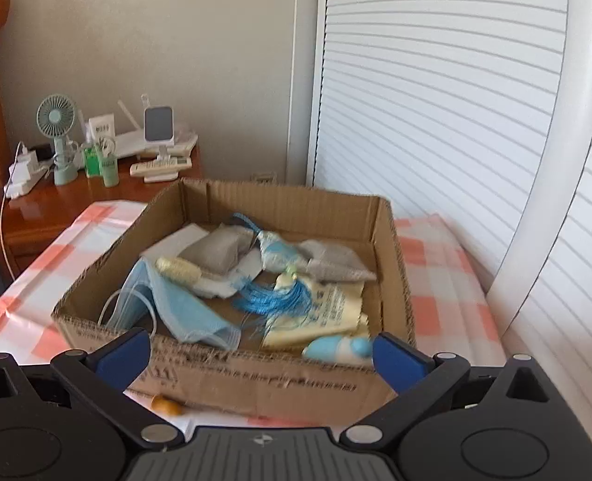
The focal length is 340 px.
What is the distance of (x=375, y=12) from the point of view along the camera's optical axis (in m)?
0.573

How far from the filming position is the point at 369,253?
40.1 cm

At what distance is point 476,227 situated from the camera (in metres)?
0.442

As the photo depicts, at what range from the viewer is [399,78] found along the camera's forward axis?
55.9 cm

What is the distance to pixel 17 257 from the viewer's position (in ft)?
1.727

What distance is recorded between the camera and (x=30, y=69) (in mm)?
651

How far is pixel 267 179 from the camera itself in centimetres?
109.3

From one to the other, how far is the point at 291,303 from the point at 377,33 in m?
0.574

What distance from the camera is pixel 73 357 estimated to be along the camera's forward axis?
0.076m

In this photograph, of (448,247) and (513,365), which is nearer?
(513,365)

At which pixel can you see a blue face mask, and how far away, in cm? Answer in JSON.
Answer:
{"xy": [177, 305], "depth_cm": 26.8}

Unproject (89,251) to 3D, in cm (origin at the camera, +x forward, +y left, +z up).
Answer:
(38.8, 26.3, -1.2)

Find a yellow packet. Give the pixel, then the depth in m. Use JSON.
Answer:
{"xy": [321, 315], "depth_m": 0.300}

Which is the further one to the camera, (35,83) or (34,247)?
(35,83)

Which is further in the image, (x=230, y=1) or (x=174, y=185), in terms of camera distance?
(x=230, y=1)

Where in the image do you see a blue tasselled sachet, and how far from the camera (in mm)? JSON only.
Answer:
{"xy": [274, 294], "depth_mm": 306}

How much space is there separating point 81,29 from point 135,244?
0.769 m

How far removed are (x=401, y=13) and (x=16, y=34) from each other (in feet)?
3.102

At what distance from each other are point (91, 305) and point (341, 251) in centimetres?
24.1

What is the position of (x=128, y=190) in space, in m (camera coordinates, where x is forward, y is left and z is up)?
(0.648, 0.340, 0.105)
